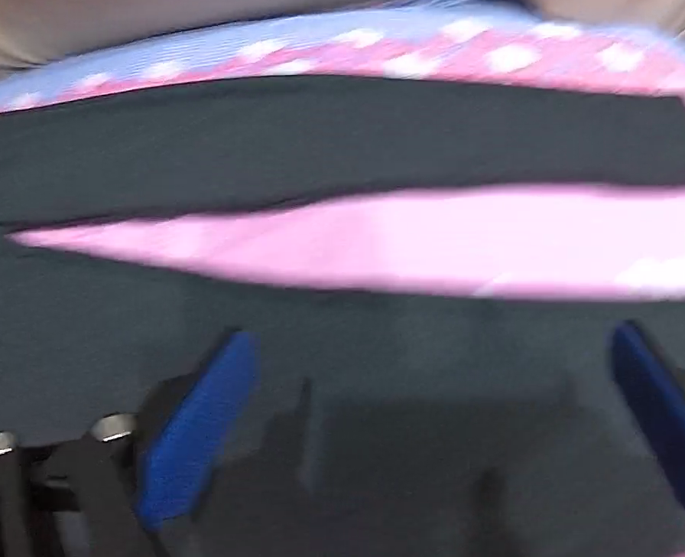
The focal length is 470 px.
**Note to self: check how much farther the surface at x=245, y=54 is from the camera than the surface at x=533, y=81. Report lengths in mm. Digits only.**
71

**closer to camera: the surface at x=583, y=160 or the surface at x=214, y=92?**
surface at x=583, y=160

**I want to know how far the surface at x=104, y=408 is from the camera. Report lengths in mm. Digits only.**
168

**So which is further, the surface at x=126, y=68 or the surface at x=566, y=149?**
surface at x=126, y=68

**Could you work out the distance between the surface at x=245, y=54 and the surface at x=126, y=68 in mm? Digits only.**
134

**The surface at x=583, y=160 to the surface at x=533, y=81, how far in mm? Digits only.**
110

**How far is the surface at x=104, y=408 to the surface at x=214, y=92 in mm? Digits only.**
243

